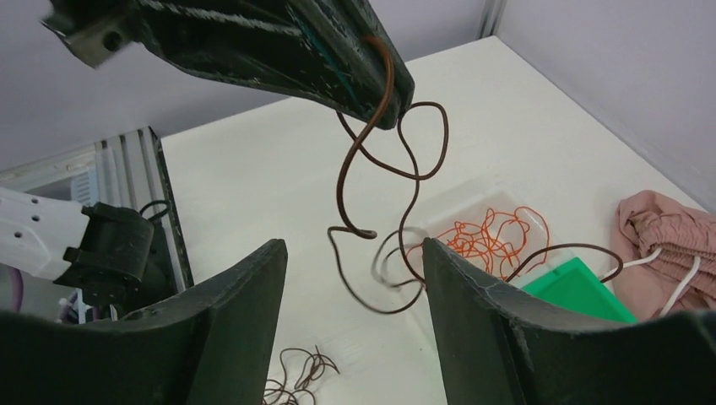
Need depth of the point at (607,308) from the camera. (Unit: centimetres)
About 38.0 cm.
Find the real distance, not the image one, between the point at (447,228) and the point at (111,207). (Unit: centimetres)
About 40.3 cm.
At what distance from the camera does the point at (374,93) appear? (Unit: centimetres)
About 10.4 cm.
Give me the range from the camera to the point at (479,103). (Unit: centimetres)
About 66.1 cm.
